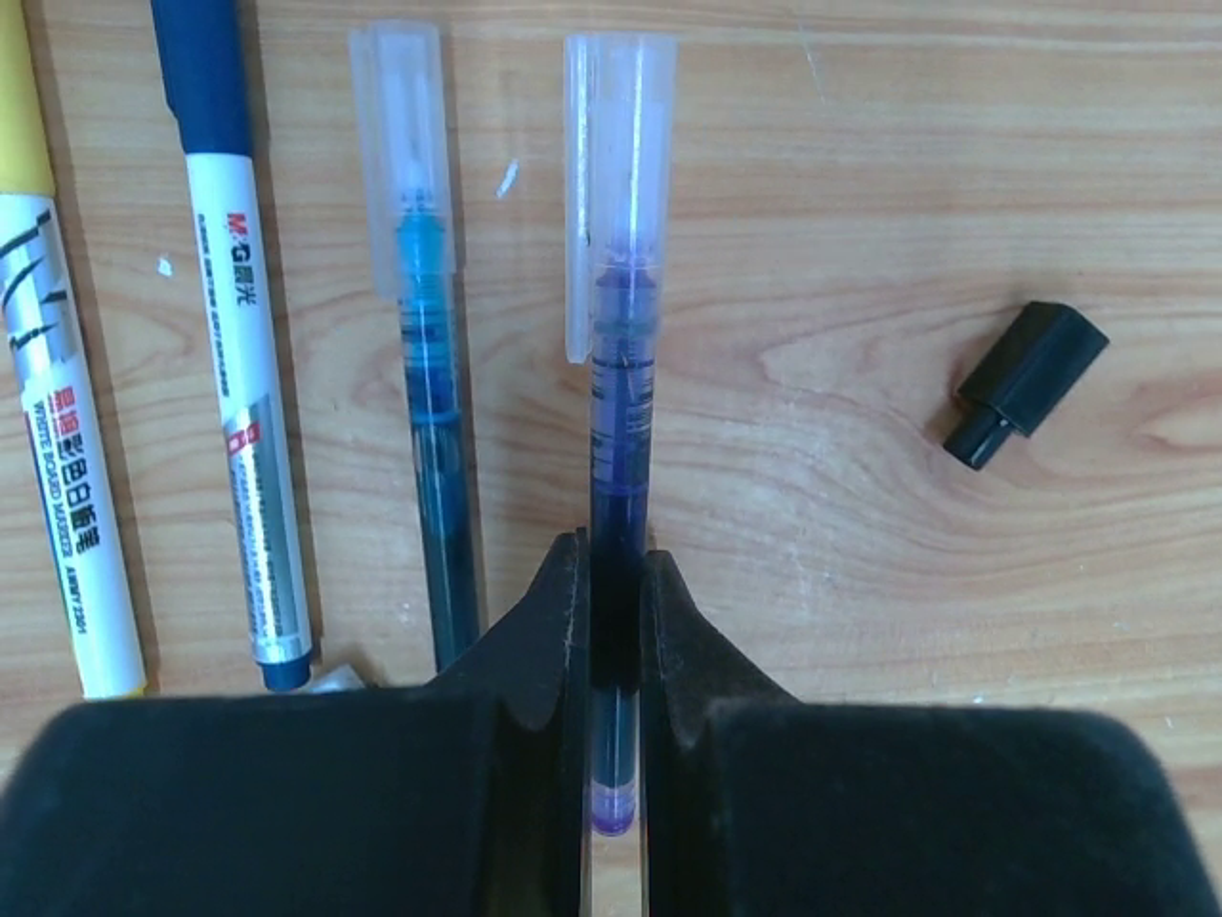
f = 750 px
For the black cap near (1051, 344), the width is 15 millimeters.
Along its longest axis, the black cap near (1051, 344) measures 33 millimeters.
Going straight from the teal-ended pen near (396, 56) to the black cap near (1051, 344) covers 126 millimeters.
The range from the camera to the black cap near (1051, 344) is 137 millimeters.
